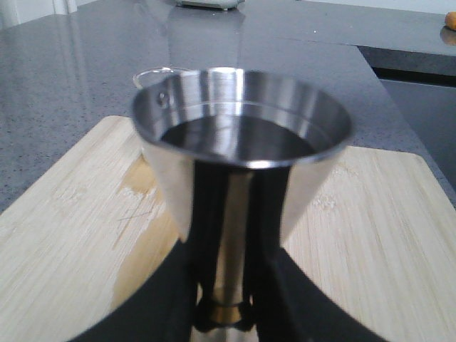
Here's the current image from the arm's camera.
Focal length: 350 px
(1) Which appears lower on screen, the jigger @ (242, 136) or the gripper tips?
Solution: the gripper tips
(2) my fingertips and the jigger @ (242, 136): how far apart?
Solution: 42 millimetres
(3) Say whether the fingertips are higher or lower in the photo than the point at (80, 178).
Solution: lower
